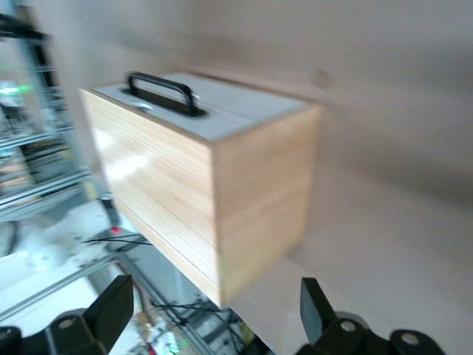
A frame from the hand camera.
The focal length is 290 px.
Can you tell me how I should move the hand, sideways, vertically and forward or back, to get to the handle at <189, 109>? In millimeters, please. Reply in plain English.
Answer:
The move is 48 millimetres left, 123 millimetres up and 209 millimetres forward.
